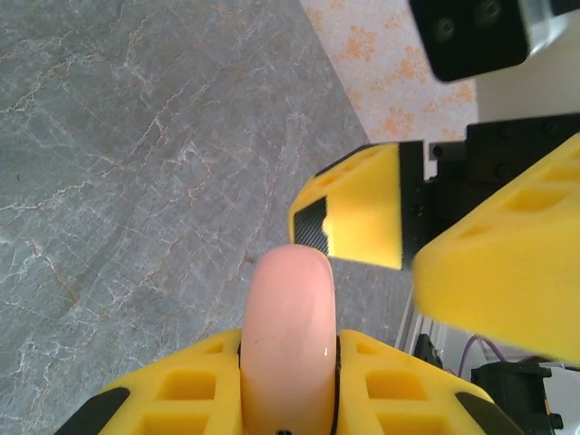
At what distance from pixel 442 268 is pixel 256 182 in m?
0.271

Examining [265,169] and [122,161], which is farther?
[265,169]

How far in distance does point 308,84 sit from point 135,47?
24.8cm

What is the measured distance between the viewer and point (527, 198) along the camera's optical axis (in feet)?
0.261

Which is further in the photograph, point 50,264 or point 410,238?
point 50,264

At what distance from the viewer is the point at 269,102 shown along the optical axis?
0.385 meters

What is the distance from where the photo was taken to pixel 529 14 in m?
0.113

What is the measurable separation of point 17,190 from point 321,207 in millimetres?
161

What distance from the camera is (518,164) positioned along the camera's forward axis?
0.427 ft

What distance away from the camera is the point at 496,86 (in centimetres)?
14.7

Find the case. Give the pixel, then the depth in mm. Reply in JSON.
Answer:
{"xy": [290, 335], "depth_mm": 67}

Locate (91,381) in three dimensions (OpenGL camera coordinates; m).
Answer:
(-0.103, -0.087, -0.188)

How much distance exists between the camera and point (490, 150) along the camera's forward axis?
13.8 cm

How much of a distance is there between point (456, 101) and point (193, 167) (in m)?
0.453

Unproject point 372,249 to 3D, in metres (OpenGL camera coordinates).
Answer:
(0.038, -0.014, -0.155)

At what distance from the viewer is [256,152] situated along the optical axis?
0.345 metres

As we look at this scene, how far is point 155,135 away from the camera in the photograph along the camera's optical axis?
0.856ft

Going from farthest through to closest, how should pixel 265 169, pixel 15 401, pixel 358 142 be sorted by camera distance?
pixel 358 142 → pixel 265 169 → pixel 15 401
